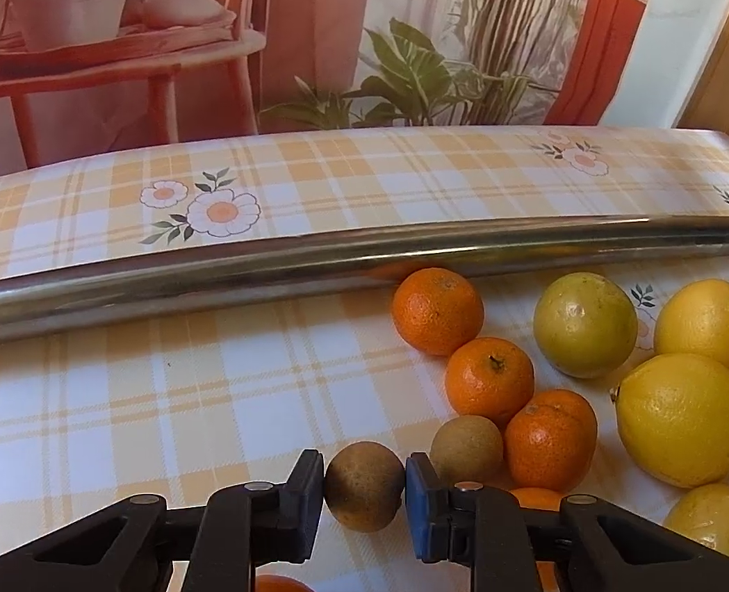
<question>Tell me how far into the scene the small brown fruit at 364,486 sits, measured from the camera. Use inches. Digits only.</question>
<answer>5.1</answer>
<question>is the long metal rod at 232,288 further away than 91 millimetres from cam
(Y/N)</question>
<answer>Y</answer>
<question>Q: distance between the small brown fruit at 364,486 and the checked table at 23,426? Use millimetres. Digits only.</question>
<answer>138</answer>
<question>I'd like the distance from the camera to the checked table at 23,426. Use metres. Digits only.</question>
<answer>0.166</answer>
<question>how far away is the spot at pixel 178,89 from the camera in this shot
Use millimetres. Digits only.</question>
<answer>548</answer>
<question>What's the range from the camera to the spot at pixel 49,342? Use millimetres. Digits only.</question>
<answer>192</answer>
